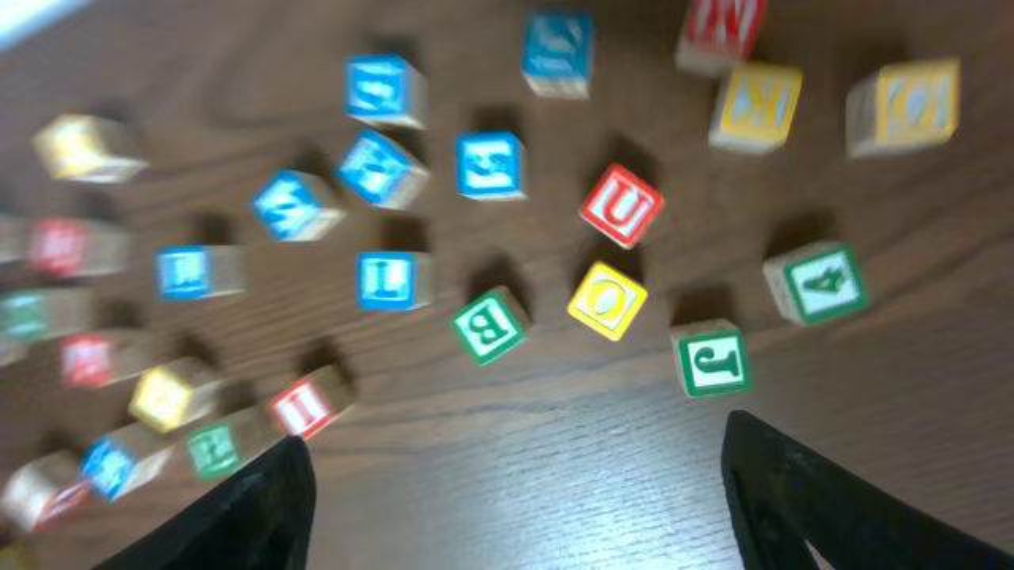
Query: I'd like to know the width of the red-lettered cube at column 621, row 208.
1: 0.032 metres
2: 0.018 metres
Result: 1
Query: How far does the camera sit from the red-lettered cube at column 621, row 208?
1: 0.173 metres
2: 0.251 metres
3: 0.082 metres
4: 0.119 metres
Result: 2
